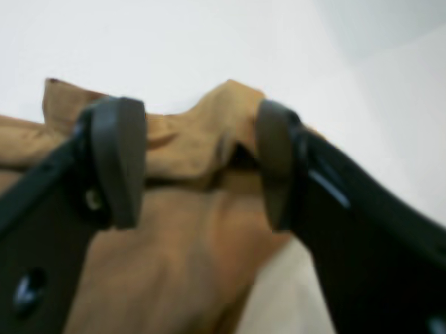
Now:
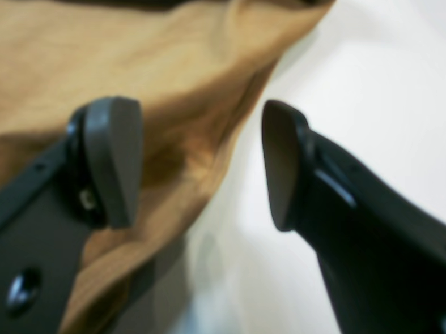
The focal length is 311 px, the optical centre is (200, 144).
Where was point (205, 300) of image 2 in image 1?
out of view
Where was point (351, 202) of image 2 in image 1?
on the gripper
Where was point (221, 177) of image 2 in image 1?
out of view
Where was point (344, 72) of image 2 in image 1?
hidden
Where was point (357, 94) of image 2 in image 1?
hidden
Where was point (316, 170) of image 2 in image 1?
on the gripper
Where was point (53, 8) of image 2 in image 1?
hidden
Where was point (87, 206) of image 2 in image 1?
on the gripper
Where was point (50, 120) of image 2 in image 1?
out of view
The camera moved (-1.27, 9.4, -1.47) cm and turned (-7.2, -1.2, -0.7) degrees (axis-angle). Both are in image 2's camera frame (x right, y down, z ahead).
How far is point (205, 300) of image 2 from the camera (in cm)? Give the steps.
Same point in image 1: out of view, so can't triangulate
Depth ≈ 13.3 cm
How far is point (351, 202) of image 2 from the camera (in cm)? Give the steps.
Same point in image 1: it moves with the camera, so can't triangulate
Depth ≈ 6.8 cm
